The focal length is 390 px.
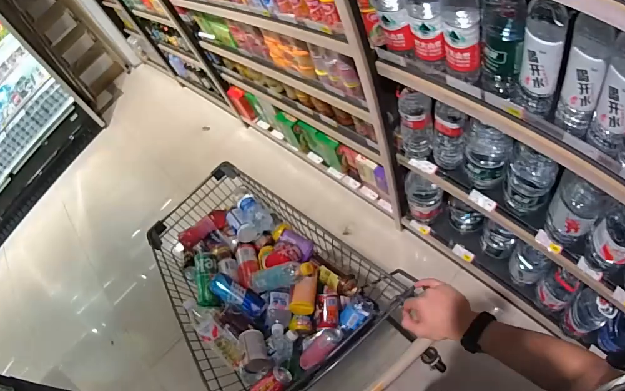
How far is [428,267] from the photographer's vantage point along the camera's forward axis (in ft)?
6.031

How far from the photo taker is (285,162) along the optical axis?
6.388ft

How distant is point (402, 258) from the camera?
1803 mm

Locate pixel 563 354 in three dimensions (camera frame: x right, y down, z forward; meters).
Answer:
(0.320, 0.199, 0.373)

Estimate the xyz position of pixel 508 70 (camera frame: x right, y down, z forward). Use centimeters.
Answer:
(42.1, -24.8, 69.9)

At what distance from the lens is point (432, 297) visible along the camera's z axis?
0.583m

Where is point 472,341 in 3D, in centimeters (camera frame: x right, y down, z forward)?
(24.4, 21.5, 50.6)

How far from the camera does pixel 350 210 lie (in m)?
1.752

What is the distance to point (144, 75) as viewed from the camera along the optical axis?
267.1 centimetres

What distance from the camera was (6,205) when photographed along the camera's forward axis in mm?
2043

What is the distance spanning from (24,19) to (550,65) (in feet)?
9.537

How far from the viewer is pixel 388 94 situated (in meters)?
1.059

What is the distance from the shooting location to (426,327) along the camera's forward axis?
563mm
